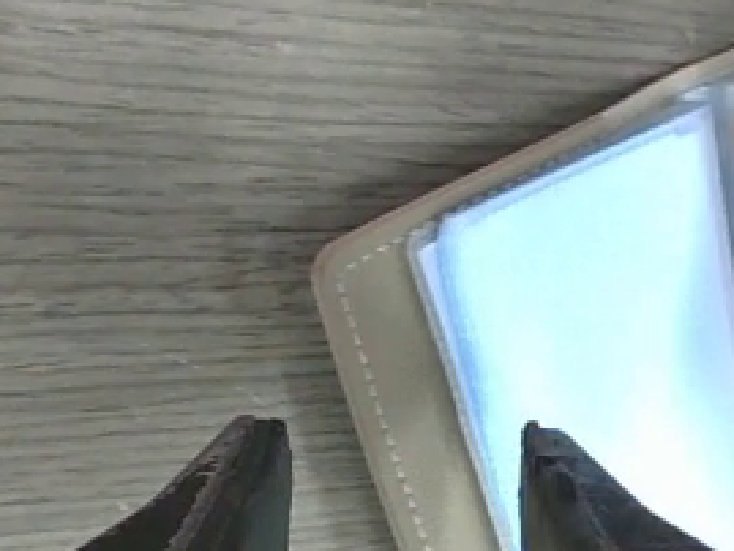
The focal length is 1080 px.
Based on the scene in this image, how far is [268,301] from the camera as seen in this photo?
16.9 cm

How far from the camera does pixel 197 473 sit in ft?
0.403

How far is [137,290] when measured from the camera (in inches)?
6.32

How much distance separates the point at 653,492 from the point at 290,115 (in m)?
0.093

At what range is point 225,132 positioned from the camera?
16.0cm

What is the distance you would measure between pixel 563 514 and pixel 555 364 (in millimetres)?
69

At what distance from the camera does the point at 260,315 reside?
16.9 cm

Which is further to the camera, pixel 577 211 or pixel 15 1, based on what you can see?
pixel 577 211

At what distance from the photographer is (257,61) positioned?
0.159 m

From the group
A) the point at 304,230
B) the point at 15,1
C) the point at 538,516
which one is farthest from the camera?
the point at 304,230

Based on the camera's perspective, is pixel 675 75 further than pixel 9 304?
Yes

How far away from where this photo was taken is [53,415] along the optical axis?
160 mm

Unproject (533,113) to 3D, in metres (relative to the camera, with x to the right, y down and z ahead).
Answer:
(0.028, -0.027, 0.180)

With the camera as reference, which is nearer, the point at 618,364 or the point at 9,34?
the point at 9,34

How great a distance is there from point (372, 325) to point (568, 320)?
0.110 feet

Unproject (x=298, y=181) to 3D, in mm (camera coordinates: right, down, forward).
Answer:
(-10, -14, 166)

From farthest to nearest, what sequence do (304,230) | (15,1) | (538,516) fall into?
(304,230) → (15,1) → (538,516)

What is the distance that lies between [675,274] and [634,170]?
0.021m

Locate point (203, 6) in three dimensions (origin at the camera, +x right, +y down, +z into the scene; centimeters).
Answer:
(-2.3, -3.8, 15.4)

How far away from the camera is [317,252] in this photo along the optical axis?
0.559ft

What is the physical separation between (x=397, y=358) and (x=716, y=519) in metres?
0.076

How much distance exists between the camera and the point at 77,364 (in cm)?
16.0

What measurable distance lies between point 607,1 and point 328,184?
5.7 centimetres
